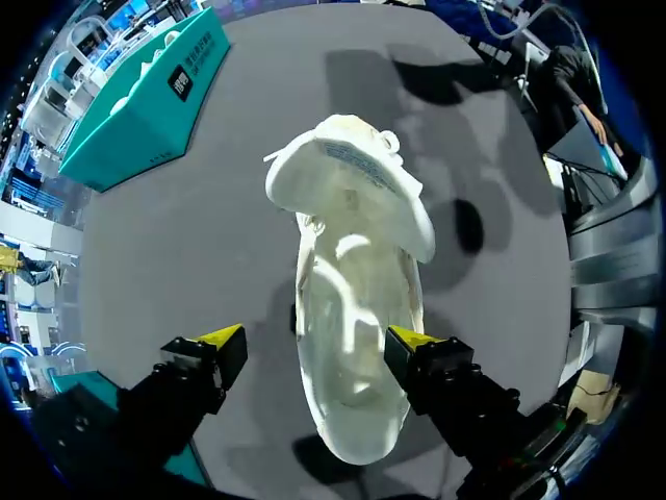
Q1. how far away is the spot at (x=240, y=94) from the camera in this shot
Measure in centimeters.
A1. about 27.8 centimeters

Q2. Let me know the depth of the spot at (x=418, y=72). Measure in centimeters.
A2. about 26.2 centimeters

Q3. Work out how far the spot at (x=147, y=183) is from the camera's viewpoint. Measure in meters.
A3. about 0.265 meters

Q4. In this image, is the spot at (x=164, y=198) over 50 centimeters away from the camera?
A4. no

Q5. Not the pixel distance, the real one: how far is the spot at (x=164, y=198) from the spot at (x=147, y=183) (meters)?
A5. about 0.071 meters

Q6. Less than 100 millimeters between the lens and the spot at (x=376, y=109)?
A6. no

